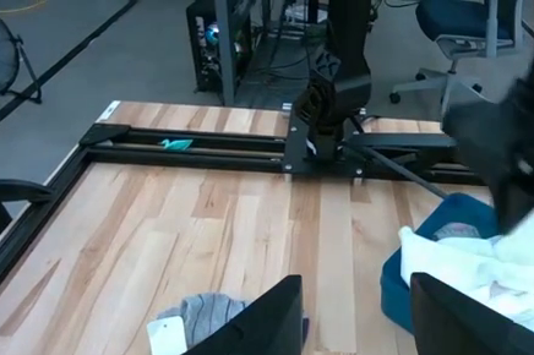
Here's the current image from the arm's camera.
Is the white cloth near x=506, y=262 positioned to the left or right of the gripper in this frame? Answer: Right
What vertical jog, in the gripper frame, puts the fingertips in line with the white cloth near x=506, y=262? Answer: Down by 0.123 m
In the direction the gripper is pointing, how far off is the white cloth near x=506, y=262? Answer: 0.280 m
